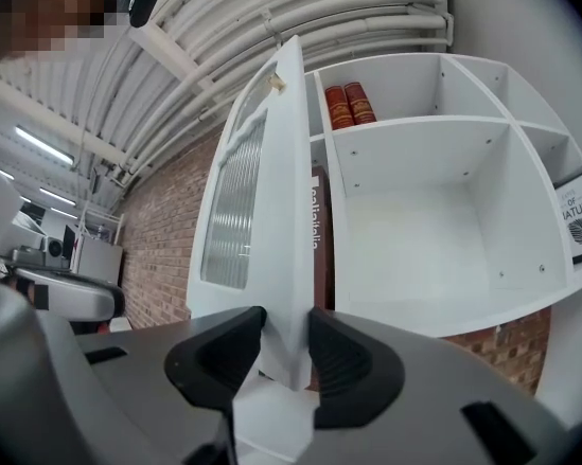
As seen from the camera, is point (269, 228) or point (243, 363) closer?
point (243, 363)

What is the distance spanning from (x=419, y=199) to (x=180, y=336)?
0.52 meters

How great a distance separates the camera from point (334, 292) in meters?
0.21

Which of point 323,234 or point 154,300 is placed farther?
point 154,300

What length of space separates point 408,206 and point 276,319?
0.44 meters

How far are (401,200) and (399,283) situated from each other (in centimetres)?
21.8

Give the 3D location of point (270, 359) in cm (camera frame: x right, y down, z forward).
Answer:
(-1.6, 10.3, 10.8)

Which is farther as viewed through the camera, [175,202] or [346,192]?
[175,202]

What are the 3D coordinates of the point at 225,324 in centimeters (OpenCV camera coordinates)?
(-3.3, 4.7, 7.2)

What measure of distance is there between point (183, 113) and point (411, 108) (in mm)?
1531

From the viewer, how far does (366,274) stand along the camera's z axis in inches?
14.99

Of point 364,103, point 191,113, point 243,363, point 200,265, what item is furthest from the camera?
point 191,113

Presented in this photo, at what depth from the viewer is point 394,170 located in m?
0.32

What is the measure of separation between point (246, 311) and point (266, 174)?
0.396 ft

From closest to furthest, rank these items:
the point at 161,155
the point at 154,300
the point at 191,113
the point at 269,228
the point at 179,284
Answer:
the point at 269,228 < the point at 179,284 < the point at 154,300 < the point at 191,113 < the point at 161,155

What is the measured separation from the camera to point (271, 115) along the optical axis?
169mm

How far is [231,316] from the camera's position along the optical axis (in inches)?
3.28

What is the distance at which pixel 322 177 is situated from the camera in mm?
246

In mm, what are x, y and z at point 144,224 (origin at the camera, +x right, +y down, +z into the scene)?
(-1522, -87, 1304)

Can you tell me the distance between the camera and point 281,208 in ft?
0.43

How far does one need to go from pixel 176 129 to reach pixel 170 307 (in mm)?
1502

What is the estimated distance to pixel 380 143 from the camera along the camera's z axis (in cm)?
25.3

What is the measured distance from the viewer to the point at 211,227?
267 millimetres
